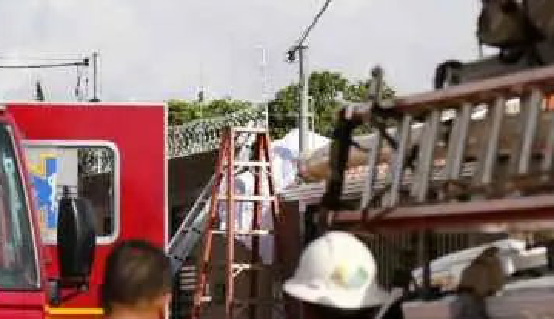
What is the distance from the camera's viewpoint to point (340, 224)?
4.67m

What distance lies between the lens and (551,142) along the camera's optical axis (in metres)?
3.95

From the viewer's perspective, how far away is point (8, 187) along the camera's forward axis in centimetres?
695

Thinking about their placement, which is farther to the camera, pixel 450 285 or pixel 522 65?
pixel 450 285

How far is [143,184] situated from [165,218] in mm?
342

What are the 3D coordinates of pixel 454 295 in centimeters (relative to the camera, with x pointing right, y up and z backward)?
(54, -41, -472)

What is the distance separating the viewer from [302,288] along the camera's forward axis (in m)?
4.37

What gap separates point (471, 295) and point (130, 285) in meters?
1.05

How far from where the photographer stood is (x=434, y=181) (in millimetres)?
4381

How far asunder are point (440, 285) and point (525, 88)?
137 cm

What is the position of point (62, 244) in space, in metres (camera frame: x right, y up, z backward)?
(-0.98, -0.38, -7.01)

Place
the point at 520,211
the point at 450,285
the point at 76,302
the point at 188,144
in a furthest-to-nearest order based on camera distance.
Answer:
1. the point at 188,144
2. the point at 76,302
3. the point at 450,285
4. the point at 520,211

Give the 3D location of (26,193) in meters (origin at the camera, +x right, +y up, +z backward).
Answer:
(-1.12, -0.15, -6.91)

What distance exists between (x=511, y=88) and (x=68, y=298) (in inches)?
141

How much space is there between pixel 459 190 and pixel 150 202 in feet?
15.7

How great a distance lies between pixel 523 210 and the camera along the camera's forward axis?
153 inches

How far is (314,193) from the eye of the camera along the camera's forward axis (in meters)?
16.1

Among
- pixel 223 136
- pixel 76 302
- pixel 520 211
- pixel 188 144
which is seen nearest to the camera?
pixel 520 211

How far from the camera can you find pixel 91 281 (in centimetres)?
834

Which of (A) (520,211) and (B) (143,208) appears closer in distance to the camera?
(A) (520,211)

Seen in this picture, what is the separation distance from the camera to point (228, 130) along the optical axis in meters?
15.7

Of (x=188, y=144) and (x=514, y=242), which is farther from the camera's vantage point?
(x=188, y=144)

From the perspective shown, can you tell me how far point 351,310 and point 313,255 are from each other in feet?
0.63
